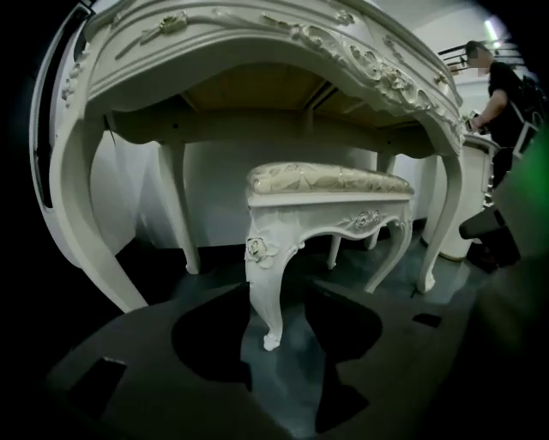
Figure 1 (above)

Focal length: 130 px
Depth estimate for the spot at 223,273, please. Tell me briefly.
The depth is 21.8 in.
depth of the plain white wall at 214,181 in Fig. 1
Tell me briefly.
Around 18.3 in.
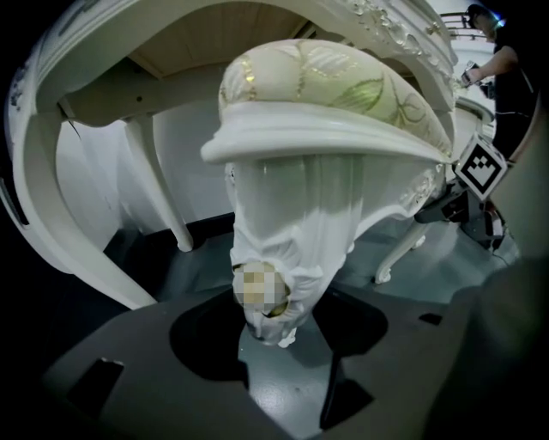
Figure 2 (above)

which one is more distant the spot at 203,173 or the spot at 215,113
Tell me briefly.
The spot at 203,173 is further.
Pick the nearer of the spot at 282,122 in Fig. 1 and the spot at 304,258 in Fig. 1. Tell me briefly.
The spot at 282,122 in Fig. 1 is nearer the lens.
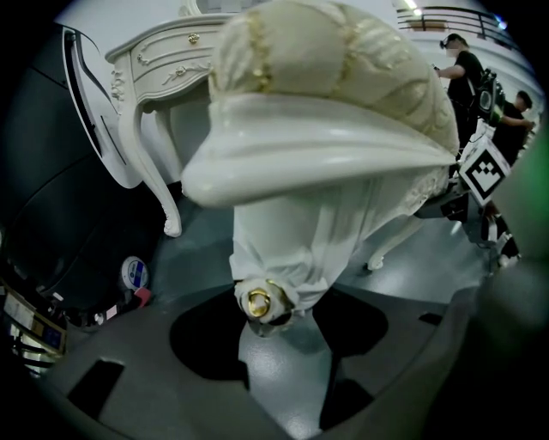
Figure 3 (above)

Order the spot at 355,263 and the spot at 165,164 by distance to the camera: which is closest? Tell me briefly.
The spot at 355,263 is closer to the camera.
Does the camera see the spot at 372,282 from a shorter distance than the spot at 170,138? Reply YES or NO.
YES
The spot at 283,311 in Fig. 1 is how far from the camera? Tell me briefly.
Close to 16.3 in.
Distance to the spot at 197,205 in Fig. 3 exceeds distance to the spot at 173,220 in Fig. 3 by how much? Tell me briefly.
About 7.8 in.
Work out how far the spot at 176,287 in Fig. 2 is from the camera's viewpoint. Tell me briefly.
That's 15.6 in.
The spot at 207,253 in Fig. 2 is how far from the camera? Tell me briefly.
Maybe 21.3 in.
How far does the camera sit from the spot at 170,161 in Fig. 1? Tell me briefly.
That's 13.6 in.
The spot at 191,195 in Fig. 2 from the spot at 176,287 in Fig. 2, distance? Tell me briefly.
About 14.9 in.
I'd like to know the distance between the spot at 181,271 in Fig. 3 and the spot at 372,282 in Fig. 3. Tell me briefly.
Close to 26.6 in.
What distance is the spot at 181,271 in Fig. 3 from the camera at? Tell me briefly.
Depth: 15.6 in.
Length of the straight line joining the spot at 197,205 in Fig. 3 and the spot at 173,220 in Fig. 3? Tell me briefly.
Estimated: 8.5 in.
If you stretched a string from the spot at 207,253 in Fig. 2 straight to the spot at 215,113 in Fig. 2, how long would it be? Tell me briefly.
Best guess: 22.0 in.
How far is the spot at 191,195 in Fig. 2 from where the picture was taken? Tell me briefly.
Close to 19.3 in.
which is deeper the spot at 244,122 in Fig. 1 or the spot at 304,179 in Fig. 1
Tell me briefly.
The spot at 244,122 in Fig. 1 is the farther one.
